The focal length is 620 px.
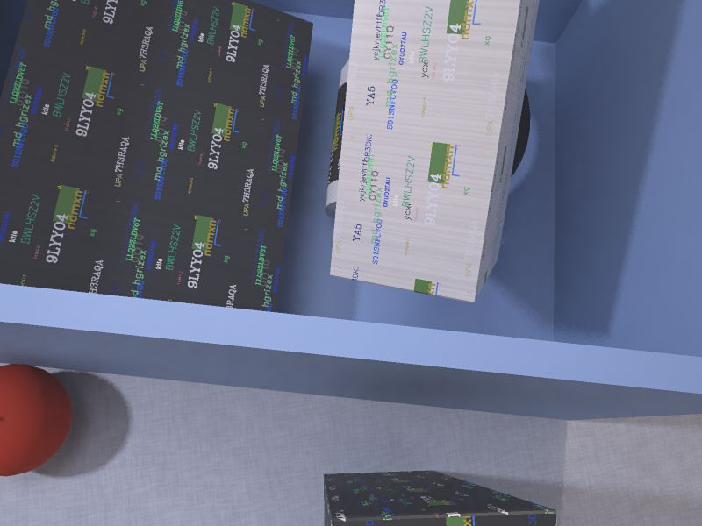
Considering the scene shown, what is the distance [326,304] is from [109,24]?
0.712ft

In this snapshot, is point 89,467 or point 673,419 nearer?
point 89,467

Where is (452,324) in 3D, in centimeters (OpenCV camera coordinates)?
(6.9, 4.2, 42.5)

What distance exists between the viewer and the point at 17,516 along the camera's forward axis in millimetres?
383

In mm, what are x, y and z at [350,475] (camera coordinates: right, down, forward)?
(0, 130, 378)

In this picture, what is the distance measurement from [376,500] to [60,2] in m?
0.32

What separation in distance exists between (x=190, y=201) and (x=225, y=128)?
0.05 m

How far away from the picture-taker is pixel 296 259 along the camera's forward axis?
0.43 metres

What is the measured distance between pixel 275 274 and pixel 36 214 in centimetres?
13.1

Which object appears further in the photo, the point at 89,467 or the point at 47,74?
the point at 89,467

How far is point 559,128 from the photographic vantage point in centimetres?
46.0

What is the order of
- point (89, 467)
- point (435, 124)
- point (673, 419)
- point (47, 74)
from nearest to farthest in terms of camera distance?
point (435, 124), point (47, 74), point (89, 467), point (673, 419)

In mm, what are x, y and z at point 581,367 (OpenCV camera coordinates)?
(75, 34, 202)

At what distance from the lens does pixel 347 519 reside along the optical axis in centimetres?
19.2

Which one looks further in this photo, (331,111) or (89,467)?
(331,111)

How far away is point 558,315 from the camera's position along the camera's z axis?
421mm

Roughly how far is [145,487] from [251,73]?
270 mm

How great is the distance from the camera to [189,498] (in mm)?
392

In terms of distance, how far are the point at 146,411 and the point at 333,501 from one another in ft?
0.69

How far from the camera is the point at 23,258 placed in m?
0.32

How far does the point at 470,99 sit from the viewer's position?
0.787 ft

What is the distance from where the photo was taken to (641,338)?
0.31 meters

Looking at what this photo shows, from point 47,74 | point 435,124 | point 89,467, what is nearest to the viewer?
point 435,124
